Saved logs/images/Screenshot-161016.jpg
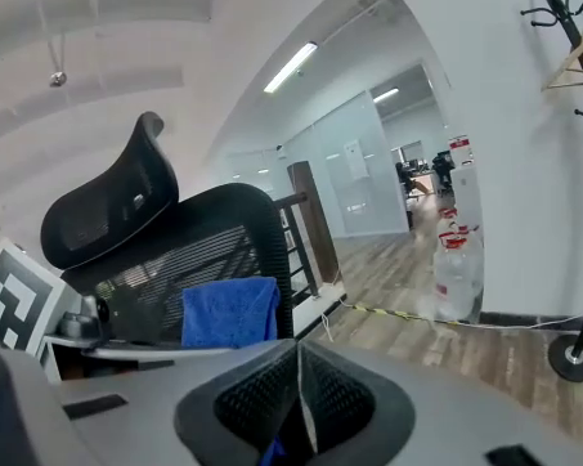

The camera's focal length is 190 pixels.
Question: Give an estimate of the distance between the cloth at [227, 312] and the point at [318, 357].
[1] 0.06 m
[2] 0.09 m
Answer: 2

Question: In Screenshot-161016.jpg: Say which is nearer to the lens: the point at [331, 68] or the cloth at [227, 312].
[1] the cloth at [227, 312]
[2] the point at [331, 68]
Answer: 1

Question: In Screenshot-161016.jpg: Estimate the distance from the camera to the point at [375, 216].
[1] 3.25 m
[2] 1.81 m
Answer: 1

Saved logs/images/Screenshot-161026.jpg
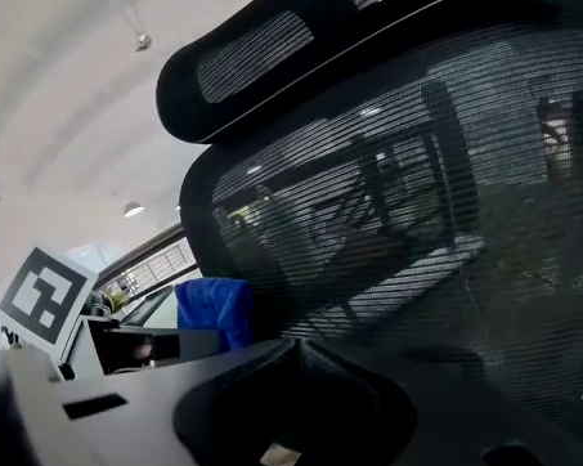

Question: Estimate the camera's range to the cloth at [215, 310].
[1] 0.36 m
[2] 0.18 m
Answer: 2

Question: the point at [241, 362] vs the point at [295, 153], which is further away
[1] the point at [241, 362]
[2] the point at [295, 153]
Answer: 2

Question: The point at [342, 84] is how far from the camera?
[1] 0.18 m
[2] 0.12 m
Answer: 2

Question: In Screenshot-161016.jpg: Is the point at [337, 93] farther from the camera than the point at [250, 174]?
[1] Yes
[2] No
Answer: 2

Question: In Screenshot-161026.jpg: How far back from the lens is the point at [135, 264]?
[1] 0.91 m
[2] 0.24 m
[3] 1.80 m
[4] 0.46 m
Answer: 1

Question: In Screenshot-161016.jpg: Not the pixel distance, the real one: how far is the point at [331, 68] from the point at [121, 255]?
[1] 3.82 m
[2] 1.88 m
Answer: 1

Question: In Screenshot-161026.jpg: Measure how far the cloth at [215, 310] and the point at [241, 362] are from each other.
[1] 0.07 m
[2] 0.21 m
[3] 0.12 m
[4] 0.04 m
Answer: 3

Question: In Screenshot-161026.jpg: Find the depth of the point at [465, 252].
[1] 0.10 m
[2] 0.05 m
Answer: 1

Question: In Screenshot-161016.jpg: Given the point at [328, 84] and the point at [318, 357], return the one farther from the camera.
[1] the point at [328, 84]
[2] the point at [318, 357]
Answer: 1

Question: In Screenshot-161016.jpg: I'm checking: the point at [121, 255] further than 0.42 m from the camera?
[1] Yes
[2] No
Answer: 2

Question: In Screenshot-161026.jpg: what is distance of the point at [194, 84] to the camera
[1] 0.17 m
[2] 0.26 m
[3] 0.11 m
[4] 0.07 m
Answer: 1

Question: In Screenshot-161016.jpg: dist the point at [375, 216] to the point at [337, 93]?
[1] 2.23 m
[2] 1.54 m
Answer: 1

